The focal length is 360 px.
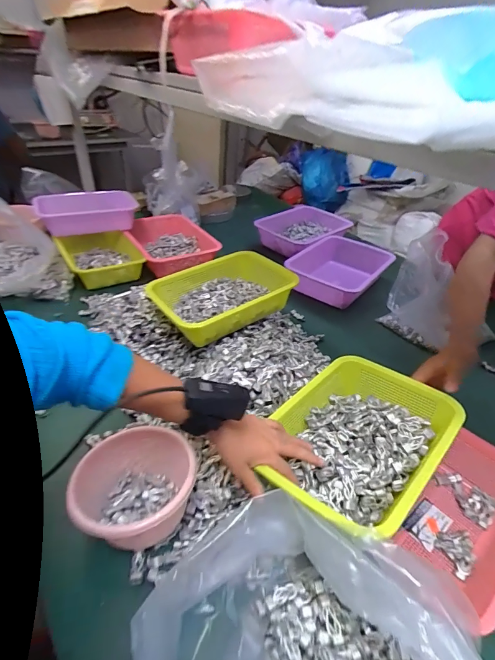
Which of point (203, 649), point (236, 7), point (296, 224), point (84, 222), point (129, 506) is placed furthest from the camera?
point (296, 224)

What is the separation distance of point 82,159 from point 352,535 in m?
2.13

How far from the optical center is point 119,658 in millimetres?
441

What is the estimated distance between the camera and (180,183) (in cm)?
114.5

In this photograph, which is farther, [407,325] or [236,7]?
[407,325]

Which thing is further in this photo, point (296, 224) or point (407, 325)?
point (296, 224)

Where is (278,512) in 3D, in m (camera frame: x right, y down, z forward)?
(0.036, 0.212, 0.420)

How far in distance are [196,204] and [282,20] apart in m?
0.71

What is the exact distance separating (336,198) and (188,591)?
186.8cm

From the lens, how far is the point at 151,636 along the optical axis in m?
0.34

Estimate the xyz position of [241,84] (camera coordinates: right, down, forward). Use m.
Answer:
(-0.009, -0.382, 0.563)

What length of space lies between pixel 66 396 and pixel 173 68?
72.1 cm

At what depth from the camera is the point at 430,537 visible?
1.607 ft

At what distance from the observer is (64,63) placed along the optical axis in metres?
0.93

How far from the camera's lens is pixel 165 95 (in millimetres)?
706

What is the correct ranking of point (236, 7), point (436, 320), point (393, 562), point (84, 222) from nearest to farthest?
point (393, 562), point (236, 7), point (436, 320), point (84, 222)

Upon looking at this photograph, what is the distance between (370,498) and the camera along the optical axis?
0.42 m

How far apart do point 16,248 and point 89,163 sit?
1336mm

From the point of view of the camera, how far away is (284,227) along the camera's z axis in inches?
47.64

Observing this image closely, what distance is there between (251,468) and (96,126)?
2229 millimetres

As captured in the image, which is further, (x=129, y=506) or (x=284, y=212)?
(x=284, y=212)

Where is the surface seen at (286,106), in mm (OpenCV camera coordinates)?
(50, -284, 459)

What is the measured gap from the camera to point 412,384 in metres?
0.54
